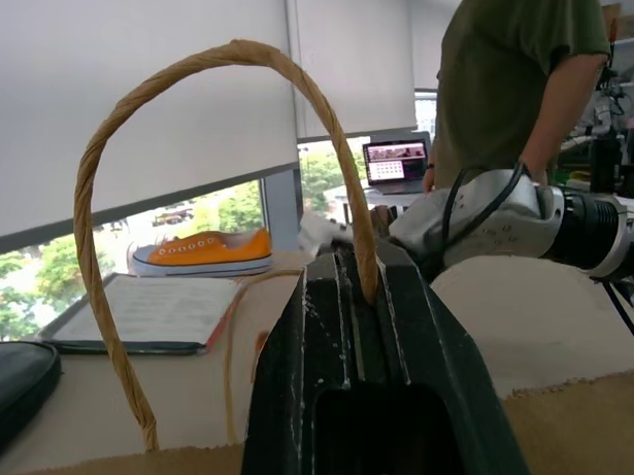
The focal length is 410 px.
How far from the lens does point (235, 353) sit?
1.564ft

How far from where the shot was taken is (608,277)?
0.316 meters

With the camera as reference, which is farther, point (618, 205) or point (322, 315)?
point (618, 205)

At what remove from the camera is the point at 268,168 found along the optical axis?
49.12 inches

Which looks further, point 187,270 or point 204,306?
point 187,270

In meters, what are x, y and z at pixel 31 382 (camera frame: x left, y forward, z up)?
(0.292, 0.409, -0.149)

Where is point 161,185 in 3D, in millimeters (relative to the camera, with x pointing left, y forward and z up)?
(337, 877, 112)

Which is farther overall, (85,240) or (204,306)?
(204,306)

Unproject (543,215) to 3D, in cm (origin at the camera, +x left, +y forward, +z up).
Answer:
(-16.9, 30.3, 1.6)

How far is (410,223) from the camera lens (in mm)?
325

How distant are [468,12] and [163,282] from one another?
0.926m

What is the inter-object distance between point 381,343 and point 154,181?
88.2 centimetres

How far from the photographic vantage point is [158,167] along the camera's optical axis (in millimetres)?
867

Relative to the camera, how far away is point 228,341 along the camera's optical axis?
50.6cm

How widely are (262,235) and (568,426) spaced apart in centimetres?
70.7

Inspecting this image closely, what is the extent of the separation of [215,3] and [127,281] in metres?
0.729

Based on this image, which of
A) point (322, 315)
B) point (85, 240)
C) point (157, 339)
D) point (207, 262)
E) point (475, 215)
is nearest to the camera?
point (322, 315)

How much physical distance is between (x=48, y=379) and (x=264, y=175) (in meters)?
0.883

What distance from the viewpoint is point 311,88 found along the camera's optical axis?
0.076 metres

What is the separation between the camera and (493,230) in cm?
30.3

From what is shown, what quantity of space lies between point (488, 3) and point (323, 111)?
1.069 metres

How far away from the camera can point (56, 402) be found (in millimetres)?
415

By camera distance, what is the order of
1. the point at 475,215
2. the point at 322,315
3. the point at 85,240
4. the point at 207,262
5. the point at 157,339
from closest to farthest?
1. the point at 322,315
2. the point at 85,240
3. the point at 475,215
4. the point at 157,339
5. the point at 207,262
